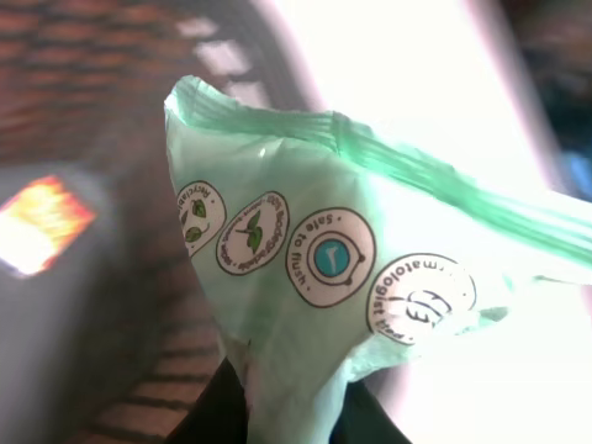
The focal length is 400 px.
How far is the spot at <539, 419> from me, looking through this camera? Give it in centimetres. About 53 centimetres.
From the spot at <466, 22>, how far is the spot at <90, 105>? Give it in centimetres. About 42 centimetres.
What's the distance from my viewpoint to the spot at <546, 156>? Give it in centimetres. About 48 centimetres.
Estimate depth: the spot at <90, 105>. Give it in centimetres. About 32 centimetres.
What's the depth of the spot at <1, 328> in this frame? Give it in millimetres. About 306 millimetres.
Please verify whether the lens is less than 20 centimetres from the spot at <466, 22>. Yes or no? No.
